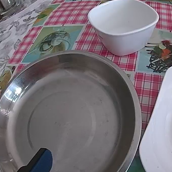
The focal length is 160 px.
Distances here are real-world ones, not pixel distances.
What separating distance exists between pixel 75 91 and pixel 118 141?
4.06 inches

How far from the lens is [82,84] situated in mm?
251

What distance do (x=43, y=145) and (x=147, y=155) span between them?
5.90 inches

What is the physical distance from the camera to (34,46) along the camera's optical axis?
34.6 cm

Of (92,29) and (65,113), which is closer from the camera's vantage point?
(65,113)

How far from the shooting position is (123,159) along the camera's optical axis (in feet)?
0.504

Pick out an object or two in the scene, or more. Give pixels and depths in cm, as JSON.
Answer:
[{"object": "steel pan", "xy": [67, 123], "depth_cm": 22.4}]

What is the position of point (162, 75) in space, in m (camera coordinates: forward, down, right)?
(0.226, -0.020, 0.122)

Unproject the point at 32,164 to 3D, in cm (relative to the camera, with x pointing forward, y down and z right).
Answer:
(8.3, 4.6, -3.5)

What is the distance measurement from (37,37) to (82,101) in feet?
0.746

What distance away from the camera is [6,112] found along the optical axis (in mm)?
243

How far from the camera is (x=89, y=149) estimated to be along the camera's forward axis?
19.6cm

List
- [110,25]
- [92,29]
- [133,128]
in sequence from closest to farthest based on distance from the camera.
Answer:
[133,128] < [110,25] < [92,29]

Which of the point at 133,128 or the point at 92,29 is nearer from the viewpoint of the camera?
the point at 133,128

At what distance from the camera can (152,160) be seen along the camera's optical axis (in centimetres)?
14.4

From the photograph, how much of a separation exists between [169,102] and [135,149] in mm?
84

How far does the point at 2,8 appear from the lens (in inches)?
19.21

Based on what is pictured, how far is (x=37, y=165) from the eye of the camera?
8.4 centimetres
